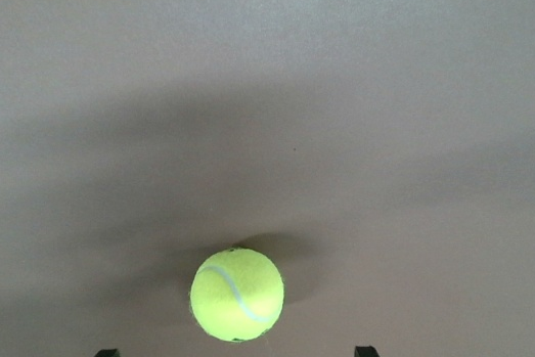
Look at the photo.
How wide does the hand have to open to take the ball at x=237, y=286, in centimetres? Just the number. 6.6
